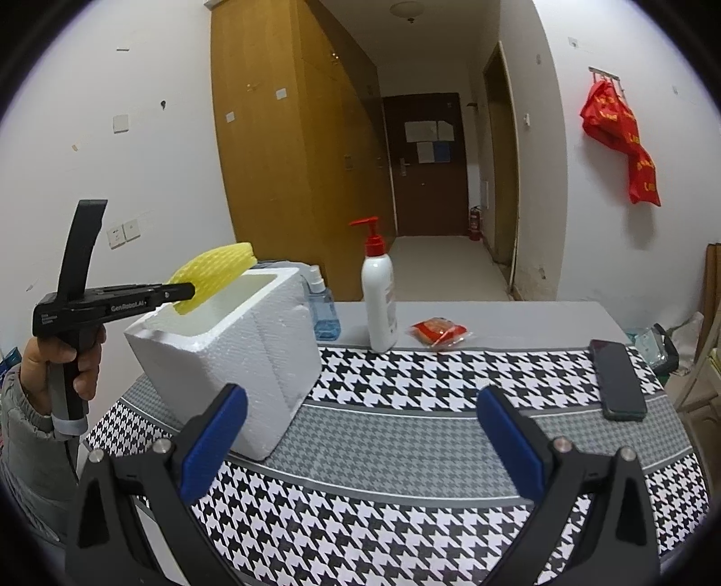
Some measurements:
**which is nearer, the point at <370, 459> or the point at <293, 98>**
The point at <370, 459>.

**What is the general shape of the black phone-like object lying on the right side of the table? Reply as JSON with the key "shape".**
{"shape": "rectangular"}

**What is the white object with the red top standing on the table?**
A pump bottle

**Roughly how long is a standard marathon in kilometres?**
About 42 km

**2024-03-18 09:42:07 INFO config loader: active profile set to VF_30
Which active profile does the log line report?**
VF_30

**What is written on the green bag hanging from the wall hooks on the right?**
The hanging bag is red, not green

